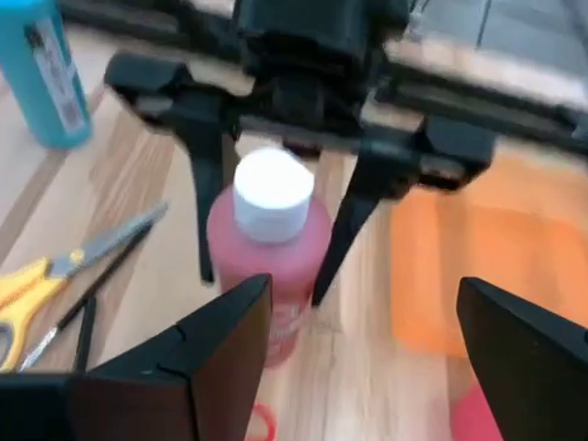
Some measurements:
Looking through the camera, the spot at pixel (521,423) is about 7 cm away.
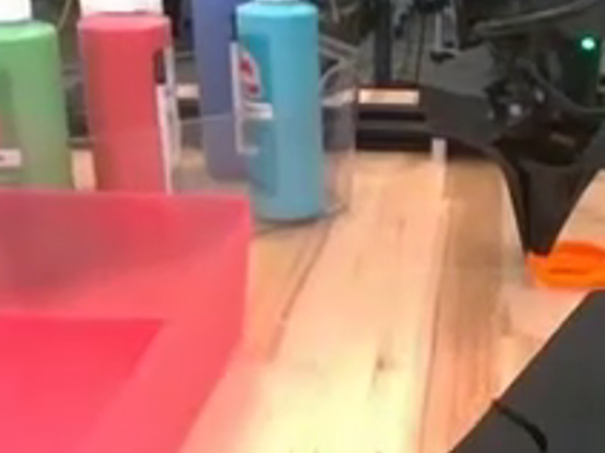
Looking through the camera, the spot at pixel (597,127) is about 47 cm away.
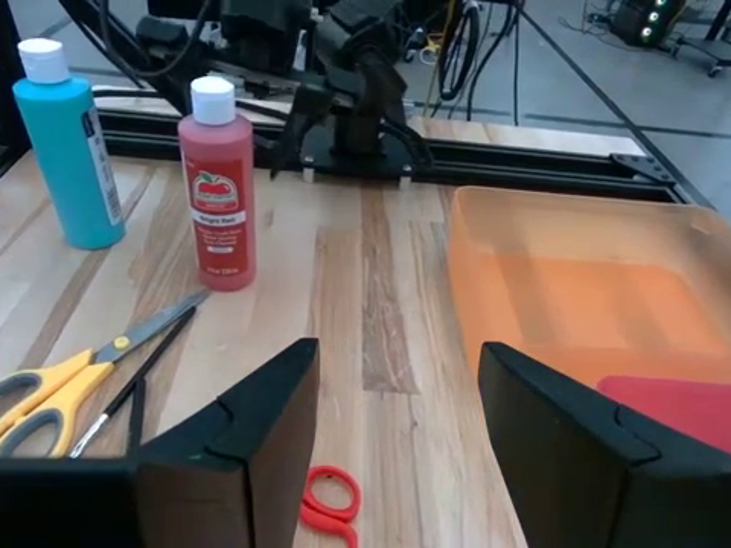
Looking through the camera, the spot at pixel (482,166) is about 59 cm away.
